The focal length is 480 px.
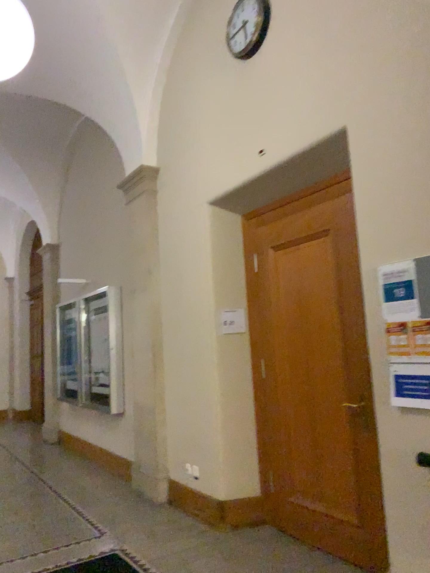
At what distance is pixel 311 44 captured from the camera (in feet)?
9.95

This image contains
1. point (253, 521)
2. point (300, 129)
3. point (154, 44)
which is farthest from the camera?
point (154, 44)

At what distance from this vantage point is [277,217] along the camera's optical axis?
3803 mm

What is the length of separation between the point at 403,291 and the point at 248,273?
5.90 feet

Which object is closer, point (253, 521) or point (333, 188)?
point (333, 188)

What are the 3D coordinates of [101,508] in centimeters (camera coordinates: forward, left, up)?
(430, 102, -206)

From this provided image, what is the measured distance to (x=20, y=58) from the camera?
8.55 feet

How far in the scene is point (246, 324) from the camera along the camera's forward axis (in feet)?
13.3

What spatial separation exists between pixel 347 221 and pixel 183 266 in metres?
1.72

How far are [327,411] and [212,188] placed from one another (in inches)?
78.7

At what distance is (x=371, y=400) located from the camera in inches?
108

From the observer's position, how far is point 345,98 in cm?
278

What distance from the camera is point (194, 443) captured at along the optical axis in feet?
13.6

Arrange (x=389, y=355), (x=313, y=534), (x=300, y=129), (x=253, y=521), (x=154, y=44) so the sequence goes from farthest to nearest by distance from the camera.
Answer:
(x=154, y=44), (x=253, y=521), (x=313, y=534), (x=300, y=129), (x=389, y=355)

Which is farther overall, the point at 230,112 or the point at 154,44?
the point at 154,44

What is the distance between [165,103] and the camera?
4797 millimetres

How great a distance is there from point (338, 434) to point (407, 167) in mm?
1776

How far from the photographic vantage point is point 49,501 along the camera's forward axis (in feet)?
14.8

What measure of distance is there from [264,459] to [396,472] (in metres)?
1.61

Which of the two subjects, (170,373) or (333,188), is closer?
(333,188)

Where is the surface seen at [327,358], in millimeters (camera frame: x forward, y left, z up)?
(3297, -780, -538)

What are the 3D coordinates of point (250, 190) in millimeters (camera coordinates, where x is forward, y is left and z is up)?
(3738, -288, 705)

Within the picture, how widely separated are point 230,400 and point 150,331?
133 centimetres
